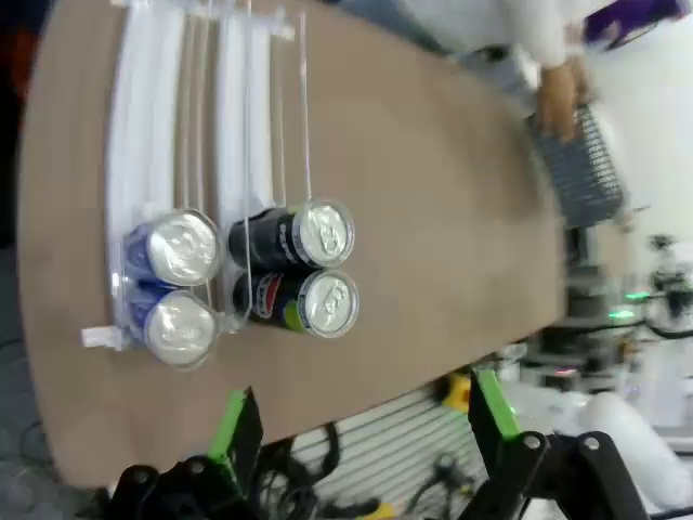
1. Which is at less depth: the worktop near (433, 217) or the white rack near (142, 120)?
white rack
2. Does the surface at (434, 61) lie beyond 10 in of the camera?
yes
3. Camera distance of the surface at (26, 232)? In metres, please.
0.271
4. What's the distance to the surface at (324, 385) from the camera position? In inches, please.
19.1
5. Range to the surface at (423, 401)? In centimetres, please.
81.8
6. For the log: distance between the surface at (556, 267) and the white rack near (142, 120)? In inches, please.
40.8
